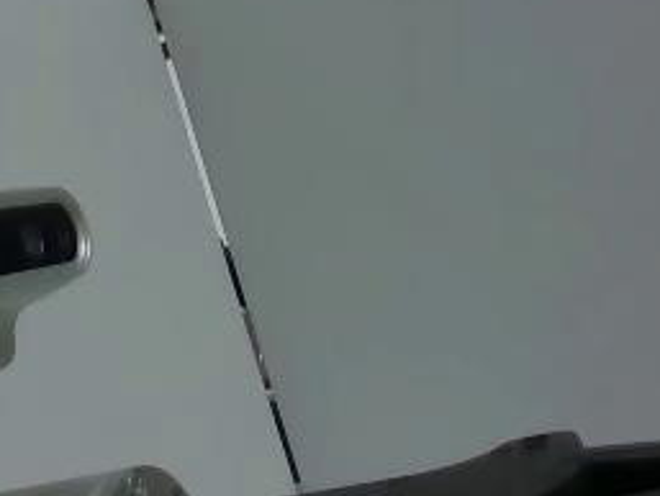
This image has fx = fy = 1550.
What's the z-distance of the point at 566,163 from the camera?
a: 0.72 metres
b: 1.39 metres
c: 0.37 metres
a
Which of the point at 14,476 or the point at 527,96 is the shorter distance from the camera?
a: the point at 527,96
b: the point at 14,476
a
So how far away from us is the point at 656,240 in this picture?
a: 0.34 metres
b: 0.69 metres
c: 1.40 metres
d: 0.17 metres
b
